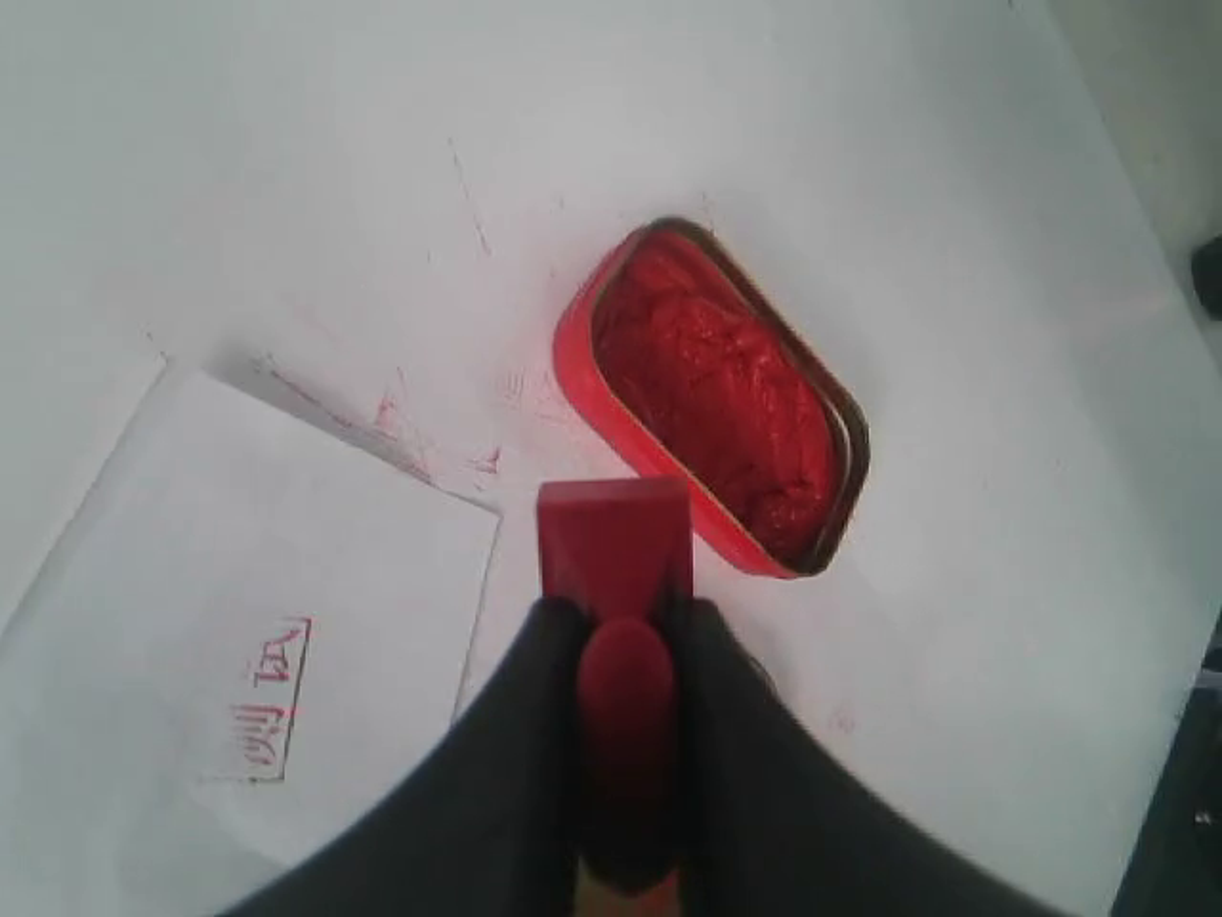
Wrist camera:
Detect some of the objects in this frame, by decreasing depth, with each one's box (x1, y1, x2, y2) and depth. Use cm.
1. red ink pad tin: [554, 218, 869, 579]; 32.9 cm
2. white paper: [0, 376, 496, 917]; 23.5 cm

